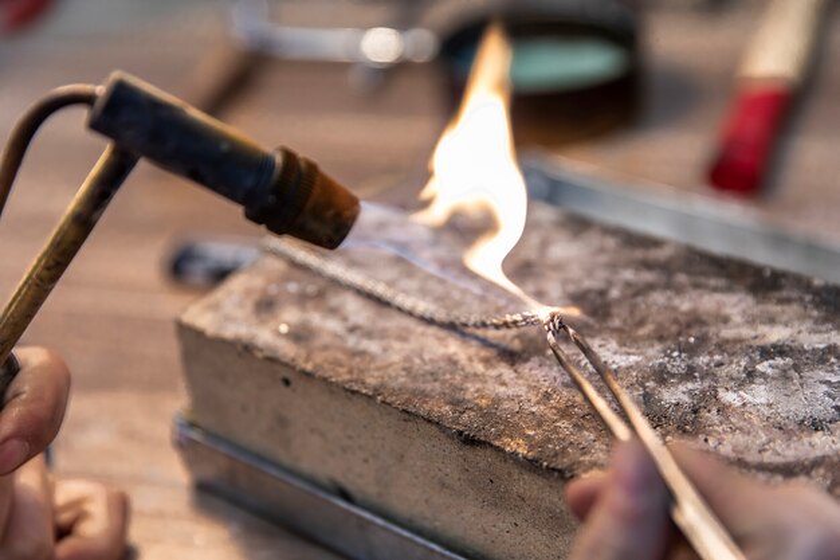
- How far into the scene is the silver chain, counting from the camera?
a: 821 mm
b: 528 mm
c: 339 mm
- b
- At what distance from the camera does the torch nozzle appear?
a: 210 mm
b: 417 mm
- b
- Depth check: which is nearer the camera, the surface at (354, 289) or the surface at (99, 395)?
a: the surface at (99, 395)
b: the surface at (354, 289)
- b
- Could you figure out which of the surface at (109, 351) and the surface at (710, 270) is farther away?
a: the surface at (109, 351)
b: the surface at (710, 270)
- a
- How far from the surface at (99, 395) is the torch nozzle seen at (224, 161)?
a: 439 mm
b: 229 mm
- b
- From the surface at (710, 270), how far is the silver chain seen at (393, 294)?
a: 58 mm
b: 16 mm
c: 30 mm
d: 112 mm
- d
